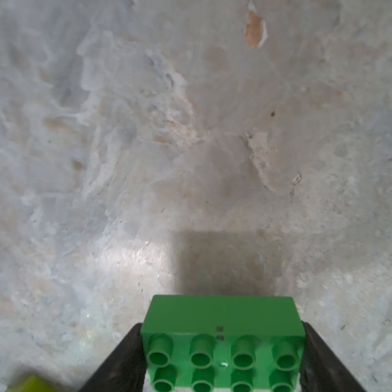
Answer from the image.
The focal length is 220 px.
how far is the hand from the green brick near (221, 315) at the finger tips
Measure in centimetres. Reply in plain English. Straight-line range from the fingertips to the green brick near (221, 315): 1.4 centimetres.
